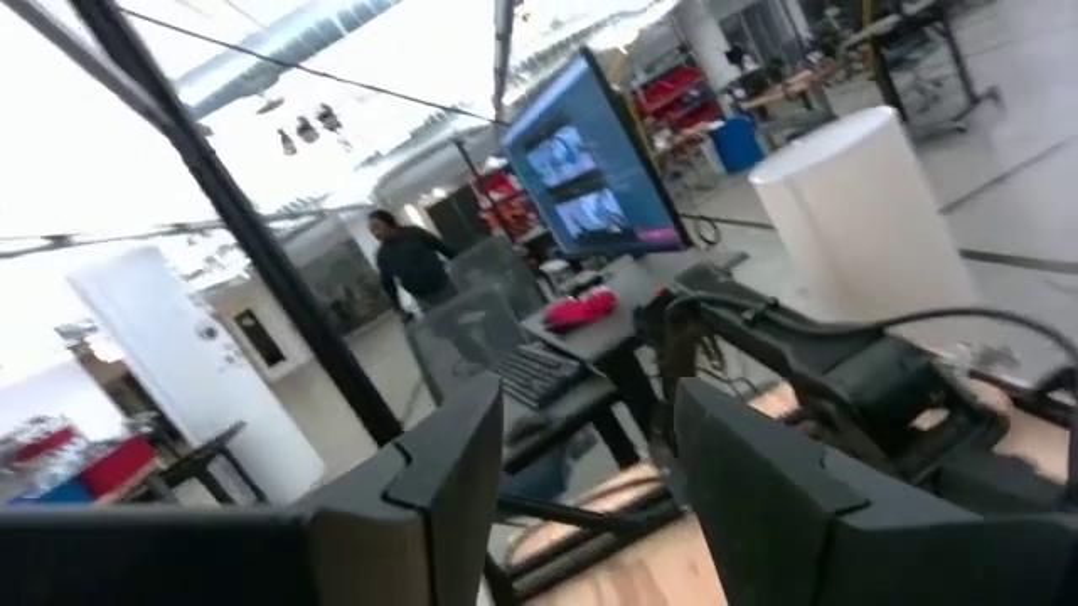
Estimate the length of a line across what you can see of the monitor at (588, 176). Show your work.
Actual size ≈ 41.1 cm
Edges: (545, 89), (627, 253)
Size in pixels = √((627 − 545)² + (253 − 89)²) = 183 px
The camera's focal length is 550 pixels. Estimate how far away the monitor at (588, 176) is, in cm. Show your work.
Distance from the camera = focal length × actual size / size in pixels = 550 × 41.1 / 183 = 123.5 cm
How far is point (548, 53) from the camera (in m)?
5.396
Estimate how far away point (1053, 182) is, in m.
2.878
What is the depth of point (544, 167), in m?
1.421
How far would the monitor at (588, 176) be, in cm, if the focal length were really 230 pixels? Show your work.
Distance from the camera = focal length × actual size / size in pixels = 230 × 41.1 / 183 = 51.7 cm
